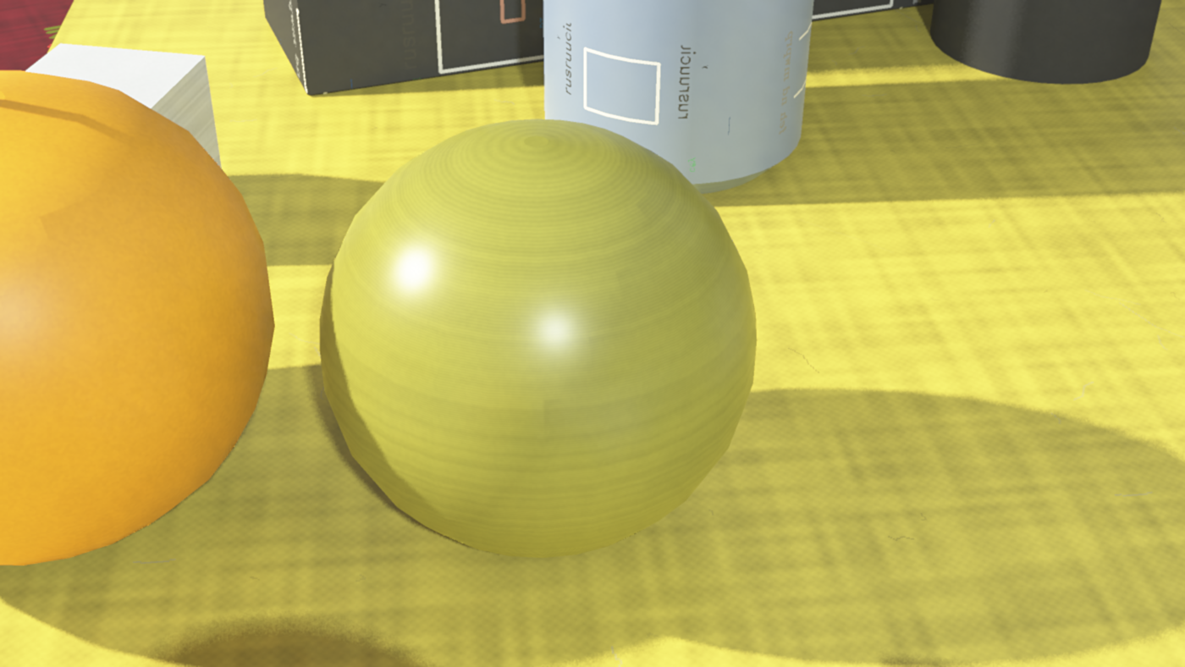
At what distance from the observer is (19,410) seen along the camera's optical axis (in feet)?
0.63

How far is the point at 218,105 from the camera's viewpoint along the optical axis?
0.37 m

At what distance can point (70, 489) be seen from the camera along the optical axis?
200mm

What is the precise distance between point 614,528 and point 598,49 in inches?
5.42

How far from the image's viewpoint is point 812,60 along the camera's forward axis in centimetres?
39.9

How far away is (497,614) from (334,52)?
196 millimetres

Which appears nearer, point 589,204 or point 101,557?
point 589,204

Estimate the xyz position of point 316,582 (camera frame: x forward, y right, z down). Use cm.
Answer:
(22.7, -4.3, 3.9)

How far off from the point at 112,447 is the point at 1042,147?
0.24 metres

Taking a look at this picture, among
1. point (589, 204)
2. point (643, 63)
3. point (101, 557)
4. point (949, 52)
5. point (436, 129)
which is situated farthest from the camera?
point (949, 52)

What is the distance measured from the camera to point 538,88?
1.255 feet

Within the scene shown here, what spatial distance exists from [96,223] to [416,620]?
0.07m

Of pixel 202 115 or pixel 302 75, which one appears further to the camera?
pixel 302 75

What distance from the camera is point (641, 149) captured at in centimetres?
21.4

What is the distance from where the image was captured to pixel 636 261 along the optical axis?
19.6 centimetres

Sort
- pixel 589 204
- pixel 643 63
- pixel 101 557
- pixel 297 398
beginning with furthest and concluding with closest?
pixel 643 63, pixel 297 398, pixel 101 557, pixel 589 204

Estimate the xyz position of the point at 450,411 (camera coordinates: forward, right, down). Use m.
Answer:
(0.195, -0.019, 0.010)

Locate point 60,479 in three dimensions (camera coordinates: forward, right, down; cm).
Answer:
(19.8, -7.2, 2.0)

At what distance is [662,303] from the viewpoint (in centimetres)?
19.7

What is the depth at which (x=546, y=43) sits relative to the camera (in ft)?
1.09

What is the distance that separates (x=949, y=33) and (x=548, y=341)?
0.25 metres

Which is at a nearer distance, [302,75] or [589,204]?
[589,204]
